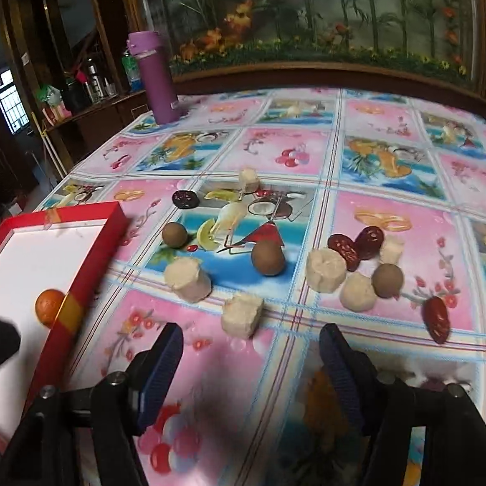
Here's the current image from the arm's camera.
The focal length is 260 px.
Q: How wide is the brown ball at (269, 261) from the gripper's point of view? Measure in mm.
A: 22
Q: Which lies at a shorter distance from the camera: the purple bottle at (165, 91) or the brown ball at (269, 261)?
A: brown ball
